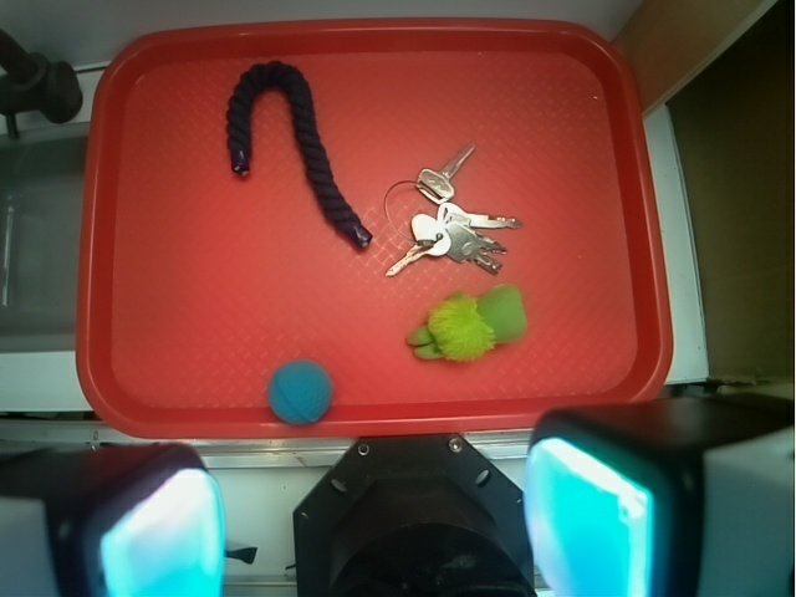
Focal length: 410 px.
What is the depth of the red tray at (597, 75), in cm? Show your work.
True size ≈ 41.2 cm
Edge pixels: (83, 233), (658, 224)
Size in pixels = √((658 − 83)² + (233 − 224)²) = 575 px
Distance = focal length × true size ÷ size in pixels = 410 × 41.2 ÷ 575 = 29.4 cm
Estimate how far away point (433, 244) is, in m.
0.292
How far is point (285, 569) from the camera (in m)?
0.276
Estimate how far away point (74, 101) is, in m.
0.296
